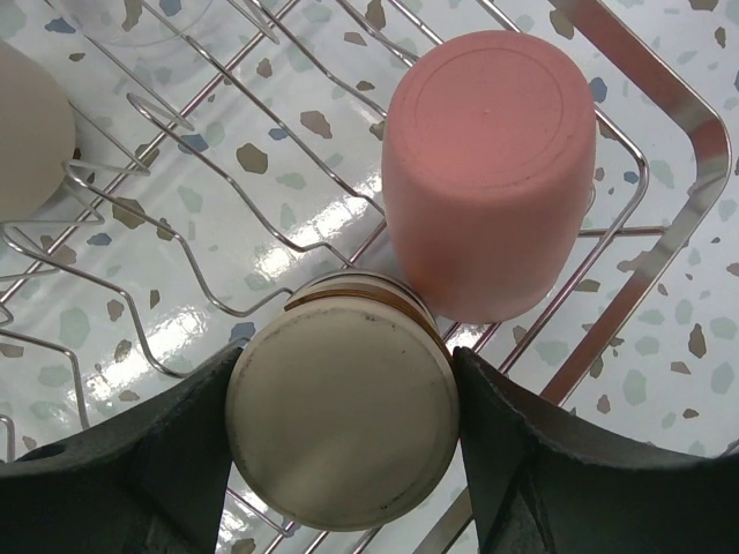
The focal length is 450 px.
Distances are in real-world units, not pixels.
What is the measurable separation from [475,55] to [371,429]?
0.102 meters

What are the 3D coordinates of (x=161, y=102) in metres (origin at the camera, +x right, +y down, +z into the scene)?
(-0.117, -0.097, 0.242)

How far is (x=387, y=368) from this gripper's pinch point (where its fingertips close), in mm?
31

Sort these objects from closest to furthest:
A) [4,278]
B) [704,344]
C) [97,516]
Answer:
[97,516] < [4,278] < [704,344]

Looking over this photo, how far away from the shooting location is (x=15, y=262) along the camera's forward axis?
230mm

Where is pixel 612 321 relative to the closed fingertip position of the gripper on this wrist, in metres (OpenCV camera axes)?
(0.088, -0.011, 0.004)

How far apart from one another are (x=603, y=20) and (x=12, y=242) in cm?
28.5

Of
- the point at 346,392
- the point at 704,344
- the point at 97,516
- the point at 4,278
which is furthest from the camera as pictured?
the point at 704,344

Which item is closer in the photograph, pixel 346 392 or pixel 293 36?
pixel 346 392

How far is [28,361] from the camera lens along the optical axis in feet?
0.751

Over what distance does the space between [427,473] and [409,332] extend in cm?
3.8

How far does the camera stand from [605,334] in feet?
0.495

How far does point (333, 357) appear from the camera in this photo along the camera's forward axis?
0.118 metres

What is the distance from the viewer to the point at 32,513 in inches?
2.02

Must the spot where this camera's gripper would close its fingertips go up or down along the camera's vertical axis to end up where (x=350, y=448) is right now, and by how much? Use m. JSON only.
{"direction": "down", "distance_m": 0.020}

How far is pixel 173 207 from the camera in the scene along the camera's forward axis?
0.240 meters

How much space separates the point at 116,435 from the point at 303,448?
0.050m

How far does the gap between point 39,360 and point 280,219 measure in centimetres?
14.3

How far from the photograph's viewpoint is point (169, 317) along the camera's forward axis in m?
0.238

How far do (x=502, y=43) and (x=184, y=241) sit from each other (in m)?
0.188

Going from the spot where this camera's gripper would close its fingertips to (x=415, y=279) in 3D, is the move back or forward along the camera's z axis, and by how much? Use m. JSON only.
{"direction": "forward", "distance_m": 0.023}

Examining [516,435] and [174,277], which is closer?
[516,435]

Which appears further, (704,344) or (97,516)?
(704,344)

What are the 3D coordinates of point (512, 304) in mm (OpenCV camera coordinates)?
(51, 9, 171)

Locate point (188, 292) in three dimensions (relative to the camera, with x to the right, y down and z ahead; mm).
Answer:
(-100, 6, 240)

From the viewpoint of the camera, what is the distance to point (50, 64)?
0.776 feet

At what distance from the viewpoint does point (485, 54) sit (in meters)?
0.117
